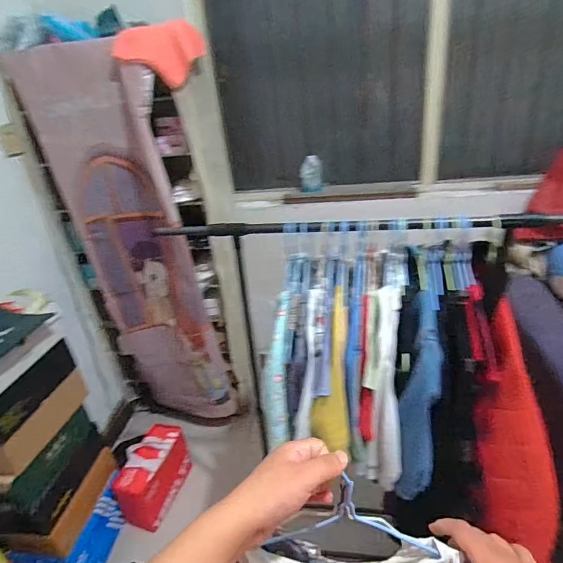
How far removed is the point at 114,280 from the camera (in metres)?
1.55

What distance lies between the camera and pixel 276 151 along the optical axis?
1790mm

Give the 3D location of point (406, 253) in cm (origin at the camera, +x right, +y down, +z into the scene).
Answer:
(27.3, -6.2, 87.0)

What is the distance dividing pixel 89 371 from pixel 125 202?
80.1 centimetres

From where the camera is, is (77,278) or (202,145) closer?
(202,145)

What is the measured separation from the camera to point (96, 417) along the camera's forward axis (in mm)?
1800

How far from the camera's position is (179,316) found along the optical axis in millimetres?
1614

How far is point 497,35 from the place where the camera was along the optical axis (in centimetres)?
153.5

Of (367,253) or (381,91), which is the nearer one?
(367,253)

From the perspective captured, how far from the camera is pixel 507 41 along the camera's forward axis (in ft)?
5.02

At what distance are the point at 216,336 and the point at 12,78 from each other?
1.15m

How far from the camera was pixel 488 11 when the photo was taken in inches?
59.22

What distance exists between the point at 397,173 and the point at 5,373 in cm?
153.1

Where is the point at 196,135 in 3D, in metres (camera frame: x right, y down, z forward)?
(-0.288, -0.495, 1.341)

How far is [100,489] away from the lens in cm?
137.1

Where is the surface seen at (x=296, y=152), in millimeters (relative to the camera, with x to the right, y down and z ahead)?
(68, -575, 1764)

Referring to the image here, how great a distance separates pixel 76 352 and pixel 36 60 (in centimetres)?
108.1

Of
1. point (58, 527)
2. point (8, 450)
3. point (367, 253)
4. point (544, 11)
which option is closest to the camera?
point (367, 253)

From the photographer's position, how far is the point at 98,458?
136.4 cm

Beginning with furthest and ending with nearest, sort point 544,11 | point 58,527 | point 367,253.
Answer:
point 544,11
point 58,527
point 367,253

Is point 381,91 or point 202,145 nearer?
point 202,145

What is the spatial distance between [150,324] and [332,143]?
1104mm

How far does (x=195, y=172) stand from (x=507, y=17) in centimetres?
131.1
